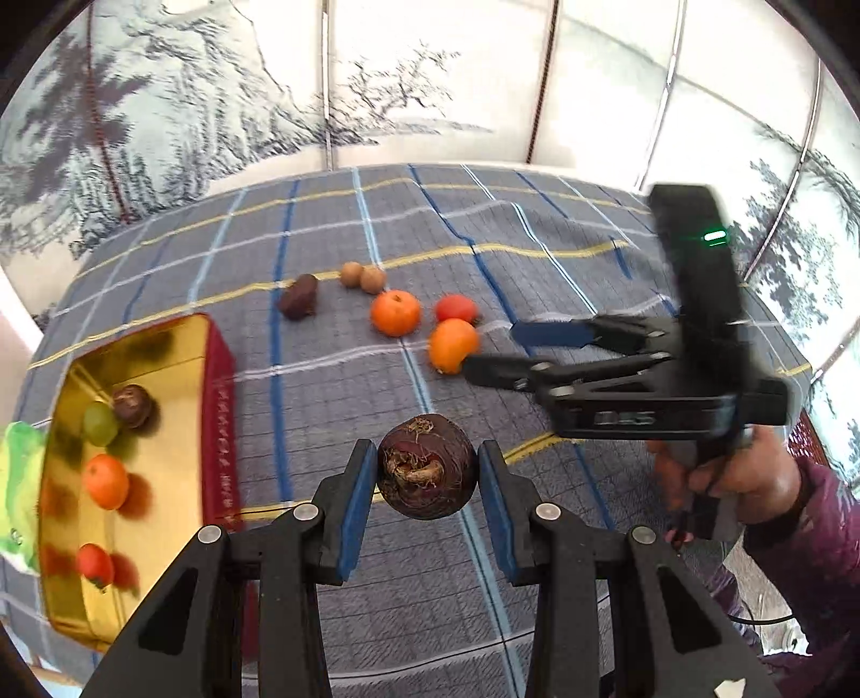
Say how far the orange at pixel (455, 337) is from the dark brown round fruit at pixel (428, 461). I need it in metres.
0.133 m

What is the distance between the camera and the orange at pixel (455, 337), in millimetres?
229 mm

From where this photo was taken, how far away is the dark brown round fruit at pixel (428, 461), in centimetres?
10.7 cm

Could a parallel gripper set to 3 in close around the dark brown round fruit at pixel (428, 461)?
yes

